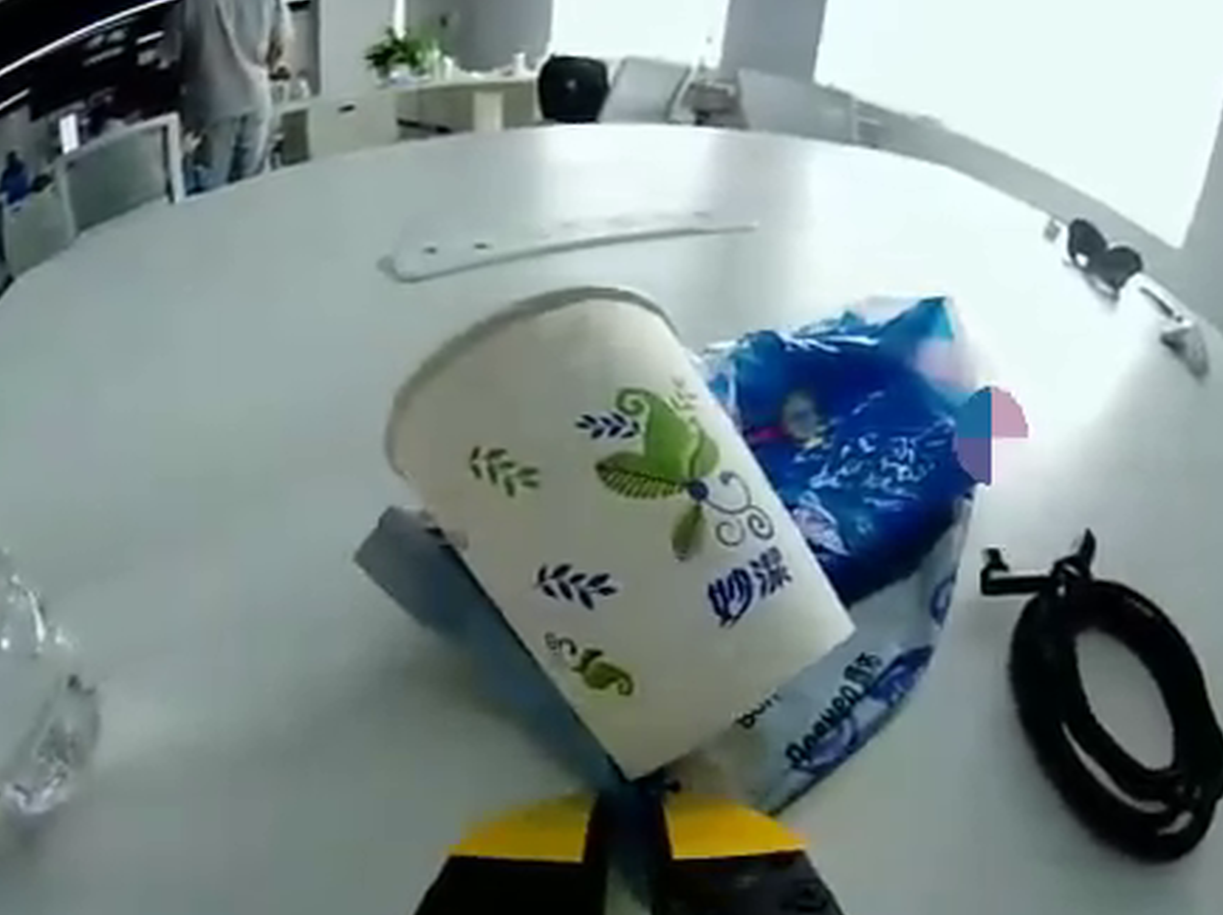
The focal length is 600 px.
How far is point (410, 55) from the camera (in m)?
2.272
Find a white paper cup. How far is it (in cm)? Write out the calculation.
Position in the image: (622, 529)
Endpoints: (478, 326), (758, 702)
Size in the image = √((758 - 478)² + (702 - 326)²) = 469 px
Actual size ≈ 8.2 cm
Depth = focal length · actual size / size in the image = 600 · 8.2 / 469 = 10.5 cm
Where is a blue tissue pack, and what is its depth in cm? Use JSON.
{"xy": [862, 458], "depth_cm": 16.9}
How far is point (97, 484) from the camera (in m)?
0.183
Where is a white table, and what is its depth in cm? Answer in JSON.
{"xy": [213, 360], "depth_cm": 24.8}
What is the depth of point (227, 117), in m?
1.428
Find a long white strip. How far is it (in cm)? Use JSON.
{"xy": [555, 247], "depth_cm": 35.9}
